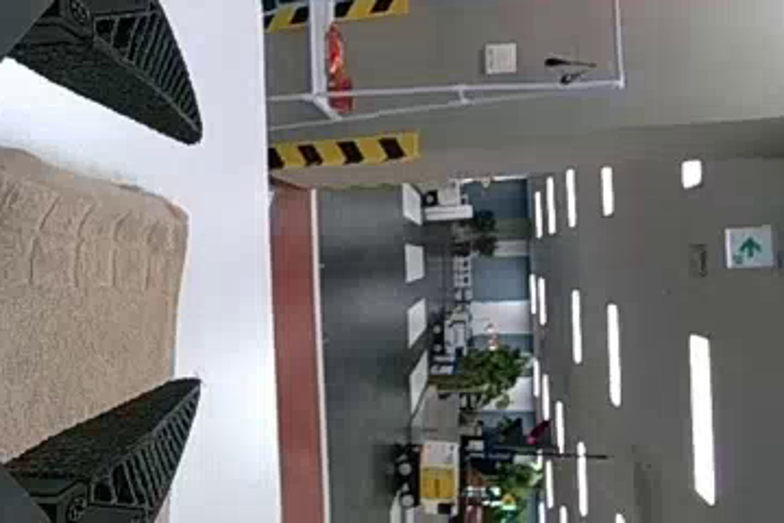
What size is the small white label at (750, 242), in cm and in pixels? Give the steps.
Real span ~ 21.8 cm
Opposite edges: (750, 227), (750, 266)
Apparent span = 266 - 227 = 39 px
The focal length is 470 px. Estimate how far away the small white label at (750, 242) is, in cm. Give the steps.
Depth = focal length * real span / apparent span = 470 * 21.8 / 39 = 262.7 cm
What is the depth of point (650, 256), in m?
4.67
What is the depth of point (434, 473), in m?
5.28
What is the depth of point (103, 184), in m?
0.30
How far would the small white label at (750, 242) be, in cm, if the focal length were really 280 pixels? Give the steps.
Depth = focal length * real span / apparent span = 280 * 21.8 / 39 = 156.5 cm
